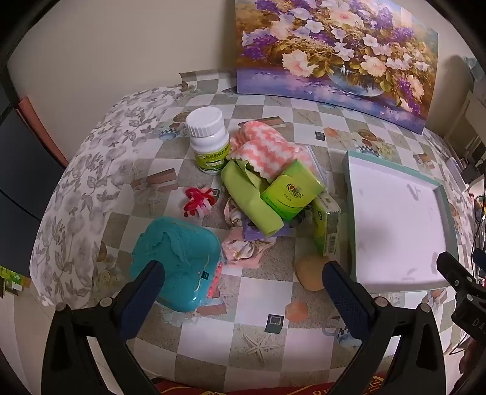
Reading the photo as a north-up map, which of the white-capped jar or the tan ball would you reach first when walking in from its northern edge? the white-capped jar
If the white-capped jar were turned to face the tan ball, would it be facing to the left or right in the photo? right
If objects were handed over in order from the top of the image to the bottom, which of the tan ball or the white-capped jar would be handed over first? the white-capped jar
